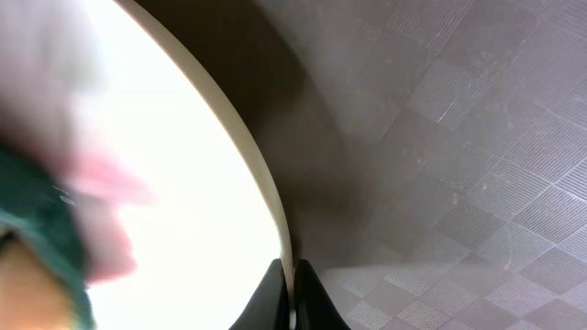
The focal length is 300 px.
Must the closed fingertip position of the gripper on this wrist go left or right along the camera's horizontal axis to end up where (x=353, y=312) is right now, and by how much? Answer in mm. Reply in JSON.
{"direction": "right", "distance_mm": 23}

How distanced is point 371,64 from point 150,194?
8.5 centimetres

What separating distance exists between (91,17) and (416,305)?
0.411 ft

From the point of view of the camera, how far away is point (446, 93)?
0.065 m

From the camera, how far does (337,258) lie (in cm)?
9.8

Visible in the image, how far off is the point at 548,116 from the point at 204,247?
0.106m

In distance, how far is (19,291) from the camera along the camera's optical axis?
4.65 inches

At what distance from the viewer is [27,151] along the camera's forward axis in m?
0.112

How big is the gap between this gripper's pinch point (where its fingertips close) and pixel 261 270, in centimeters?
1.3

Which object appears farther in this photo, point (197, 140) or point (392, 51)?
point (197, 140)

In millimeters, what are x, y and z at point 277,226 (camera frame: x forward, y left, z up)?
(84, 4, -18)

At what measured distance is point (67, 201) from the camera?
12.2cm

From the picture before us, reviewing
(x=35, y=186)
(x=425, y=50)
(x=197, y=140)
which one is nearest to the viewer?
(x=425, y=50)

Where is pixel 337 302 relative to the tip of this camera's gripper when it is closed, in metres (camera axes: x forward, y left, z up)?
(0.013, -0.017, -0.016)

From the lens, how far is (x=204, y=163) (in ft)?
0.292

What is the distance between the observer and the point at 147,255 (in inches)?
4.89

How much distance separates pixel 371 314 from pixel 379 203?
0.159ft

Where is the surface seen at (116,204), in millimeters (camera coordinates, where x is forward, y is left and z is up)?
(114, 67, -16)

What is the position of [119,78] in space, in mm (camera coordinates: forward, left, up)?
(82, 47, 24)

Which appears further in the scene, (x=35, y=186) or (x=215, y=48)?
(x=35, y=186)

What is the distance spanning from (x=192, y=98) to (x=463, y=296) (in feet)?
0.319

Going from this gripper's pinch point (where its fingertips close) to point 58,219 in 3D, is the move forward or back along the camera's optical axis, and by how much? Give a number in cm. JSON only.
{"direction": "forward", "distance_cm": 3.0}

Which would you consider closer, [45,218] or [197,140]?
[197,140]

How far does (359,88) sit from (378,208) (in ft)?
0.113

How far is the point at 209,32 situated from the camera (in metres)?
0.074

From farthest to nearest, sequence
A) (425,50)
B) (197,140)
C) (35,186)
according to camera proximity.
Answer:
1. (35,186)
2. (197,140)
3. (425,50)

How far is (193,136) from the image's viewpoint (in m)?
0.085
